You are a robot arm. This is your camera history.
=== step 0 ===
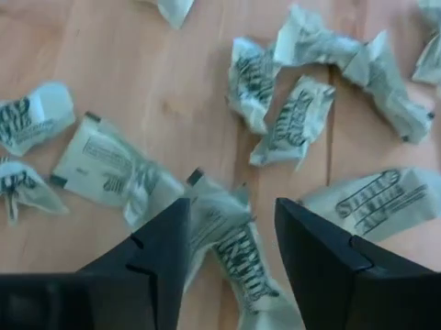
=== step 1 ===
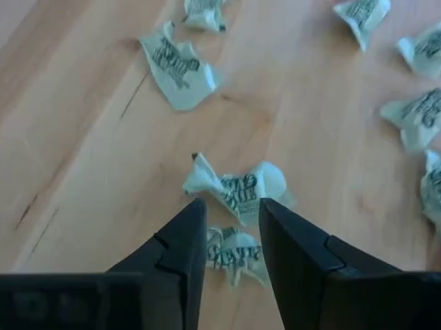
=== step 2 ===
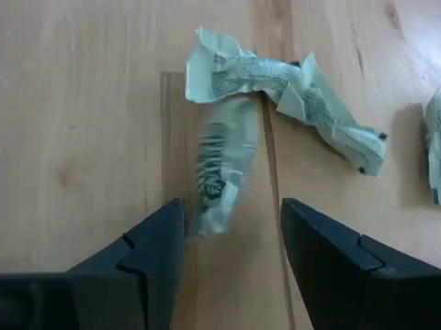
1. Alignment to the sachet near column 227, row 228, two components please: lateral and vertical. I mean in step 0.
Left by 0.4cm and down by 1.2cm
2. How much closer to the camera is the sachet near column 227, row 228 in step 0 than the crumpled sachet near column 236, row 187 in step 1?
2.1cm
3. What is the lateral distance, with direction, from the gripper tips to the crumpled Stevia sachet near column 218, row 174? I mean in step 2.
Left by 0.8cm
